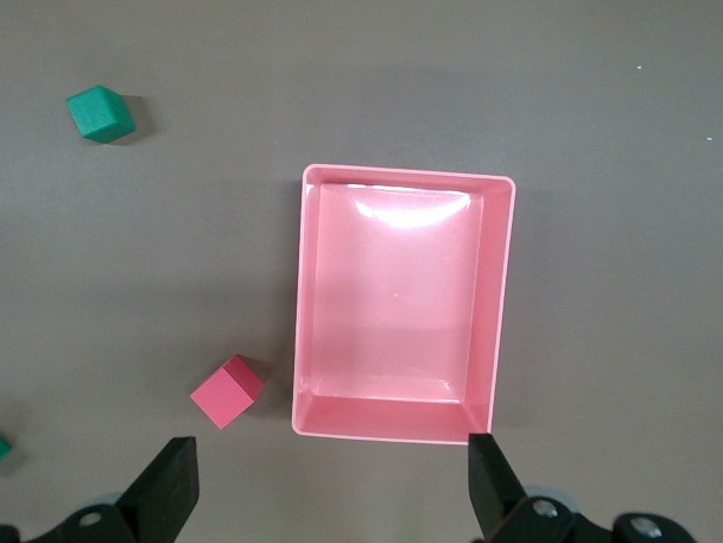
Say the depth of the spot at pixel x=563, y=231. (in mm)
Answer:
About 616 millimeters.
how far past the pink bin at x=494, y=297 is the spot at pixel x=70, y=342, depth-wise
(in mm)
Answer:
The spot at pixel x=70, y=342 is farther by 85 millimeters.
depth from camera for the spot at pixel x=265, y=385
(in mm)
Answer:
648 millimeters.
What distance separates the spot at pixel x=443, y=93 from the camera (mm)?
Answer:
About 597 millimeters.
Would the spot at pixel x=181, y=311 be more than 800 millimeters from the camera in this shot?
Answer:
no
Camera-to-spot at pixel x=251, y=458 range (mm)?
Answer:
Roughly 661 millimeters.
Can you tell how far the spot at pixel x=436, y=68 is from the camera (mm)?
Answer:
594 millimeters, roughly.
